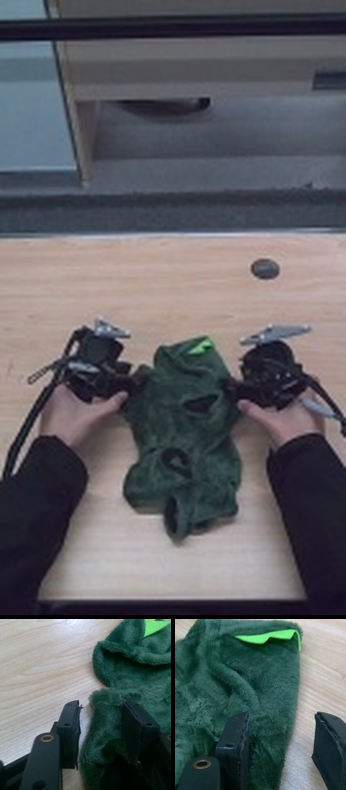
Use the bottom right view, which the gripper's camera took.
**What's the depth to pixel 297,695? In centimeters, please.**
About 12.6 cm from the camera.

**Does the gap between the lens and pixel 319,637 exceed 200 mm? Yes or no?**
No.

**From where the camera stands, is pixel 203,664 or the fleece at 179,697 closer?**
The fleece at 179,697 is the nearer one.

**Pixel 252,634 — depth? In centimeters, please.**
I'd estimate 14.3 cm.

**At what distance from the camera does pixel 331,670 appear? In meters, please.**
Close to 0.146 m.

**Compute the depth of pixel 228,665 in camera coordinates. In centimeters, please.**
The camera is 13.7 cm from pixel 228,665.

